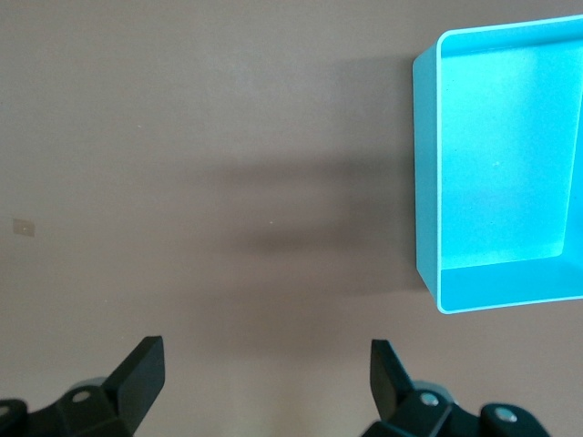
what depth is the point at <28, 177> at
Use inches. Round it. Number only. 19
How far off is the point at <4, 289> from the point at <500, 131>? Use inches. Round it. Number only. 30
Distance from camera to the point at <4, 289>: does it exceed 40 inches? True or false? false
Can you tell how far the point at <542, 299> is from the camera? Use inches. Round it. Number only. 17
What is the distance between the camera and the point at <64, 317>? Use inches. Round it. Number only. 21
